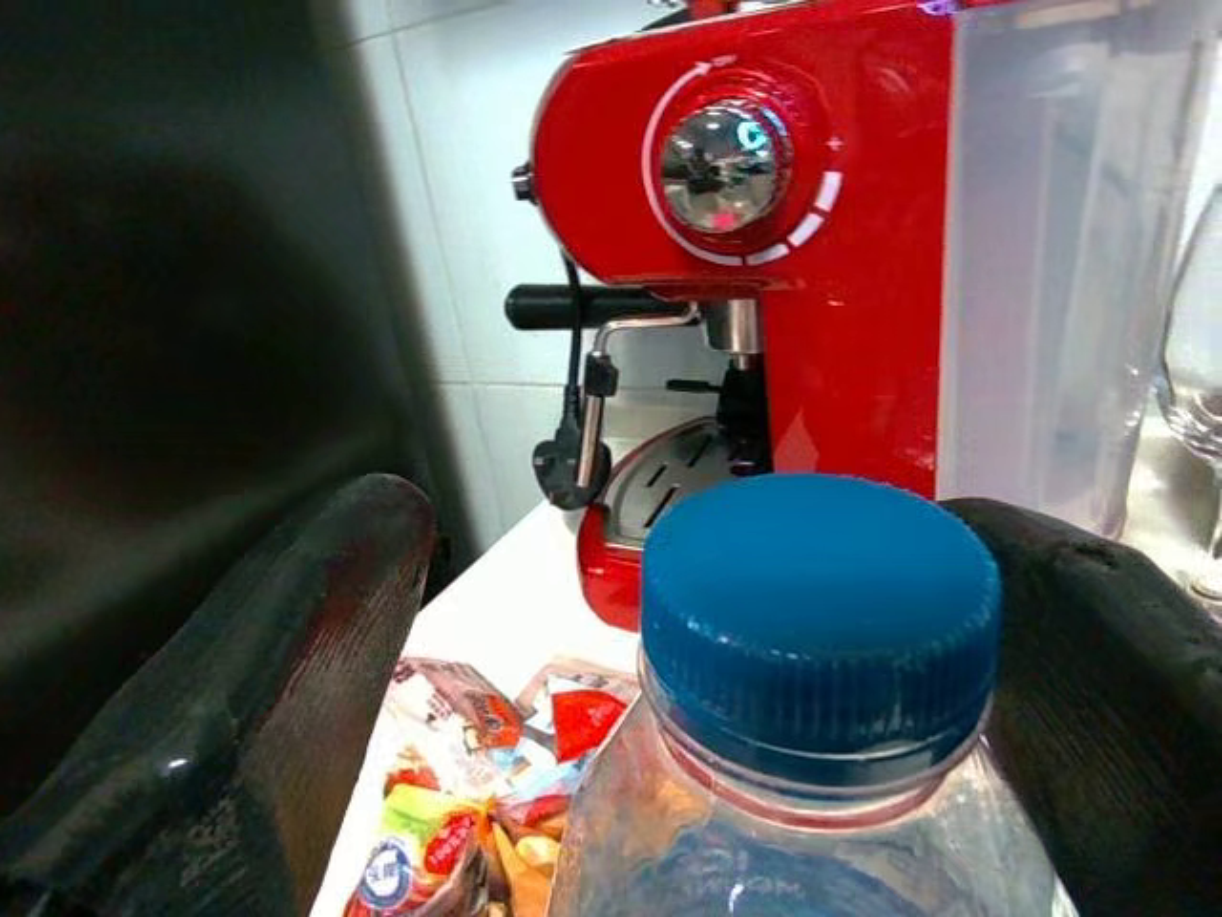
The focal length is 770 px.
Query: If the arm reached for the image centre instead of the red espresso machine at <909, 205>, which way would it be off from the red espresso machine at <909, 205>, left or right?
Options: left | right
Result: left
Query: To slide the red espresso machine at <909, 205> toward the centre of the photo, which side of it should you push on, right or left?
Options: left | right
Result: right
